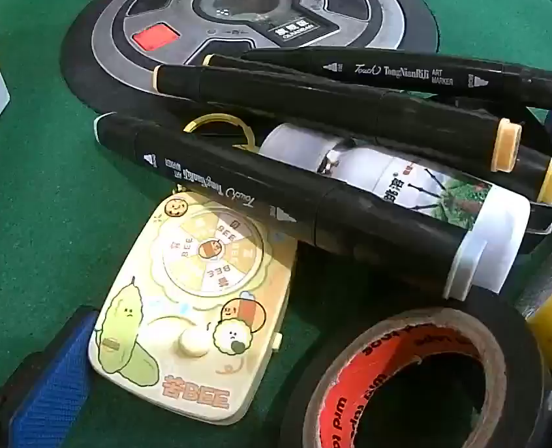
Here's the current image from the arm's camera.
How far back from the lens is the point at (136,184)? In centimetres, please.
~14.4 cm

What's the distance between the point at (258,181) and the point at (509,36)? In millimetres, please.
~216 mm

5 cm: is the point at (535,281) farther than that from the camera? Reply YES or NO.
YES

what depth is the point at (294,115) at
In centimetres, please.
~11.8 cm

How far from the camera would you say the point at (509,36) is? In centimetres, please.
~20.7 cm

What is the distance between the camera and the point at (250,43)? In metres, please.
~0.190 m

